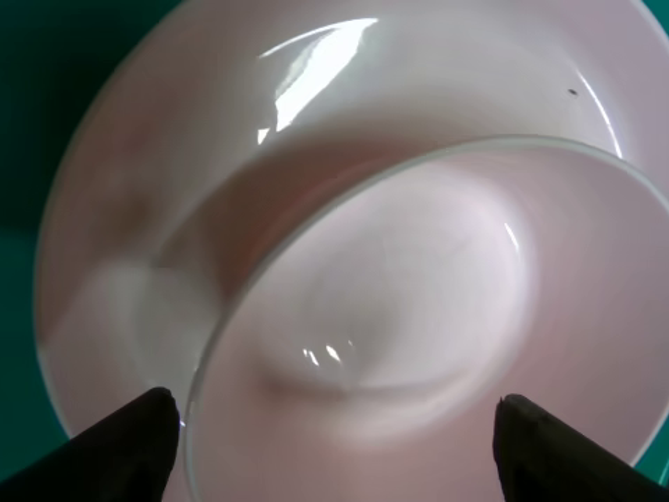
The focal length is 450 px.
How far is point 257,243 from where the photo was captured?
12.3 centimetres

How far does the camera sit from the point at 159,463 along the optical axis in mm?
88

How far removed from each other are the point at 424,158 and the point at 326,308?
0.05m

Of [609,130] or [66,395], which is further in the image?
[609,130]

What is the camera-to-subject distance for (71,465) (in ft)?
0.20

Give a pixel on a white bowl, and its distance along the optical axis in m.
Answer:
[449,321], 0.150 m

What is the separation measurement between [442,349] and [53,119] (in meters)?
0.13

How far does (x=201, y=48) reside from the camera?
99 millimetres

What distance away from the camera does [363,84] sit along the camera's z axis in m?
0.11

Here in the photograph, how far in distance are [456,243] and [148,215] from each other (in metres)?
0.09

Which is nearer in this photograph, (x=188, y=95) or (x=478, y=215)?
(x=188, y=95)

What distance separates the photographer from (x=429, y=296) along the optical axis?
0.14 meters

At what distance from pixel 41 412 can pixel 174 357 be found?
0.140ft

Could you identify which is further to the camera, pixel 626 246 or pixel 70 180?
pixel 626 246

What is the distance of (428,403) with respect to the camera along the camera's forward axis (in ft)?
0.52

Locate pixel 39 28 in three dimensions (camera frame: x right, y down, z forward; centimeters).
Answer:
(-6.4, -4.8, 9.8)

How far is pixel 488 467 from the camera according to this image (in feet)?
0.50

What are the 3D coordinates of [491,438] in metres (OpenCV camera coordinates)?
(0.055, 0.065, 0.156)
